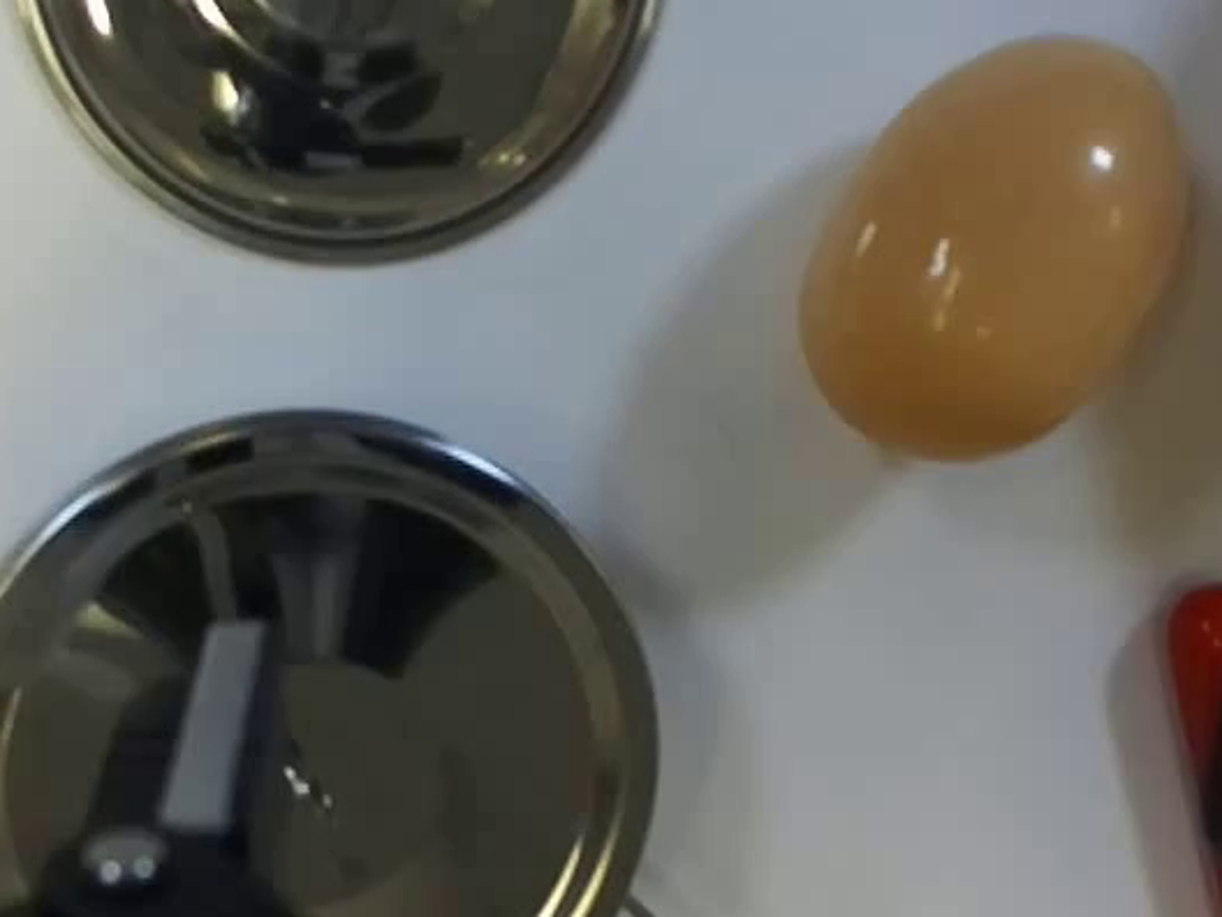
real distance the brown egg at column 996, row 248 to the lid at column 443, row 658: 92 millimeters
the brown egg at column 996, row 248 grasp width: 44 millimeters
